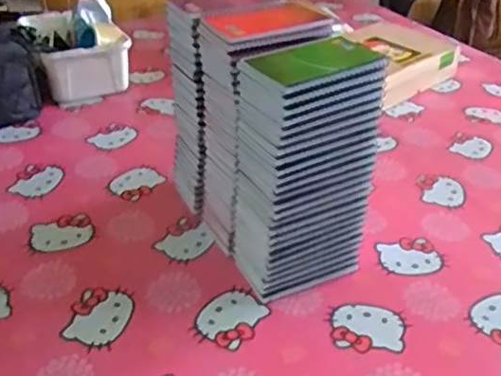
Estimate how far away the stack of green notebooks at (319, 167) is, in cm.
71.3
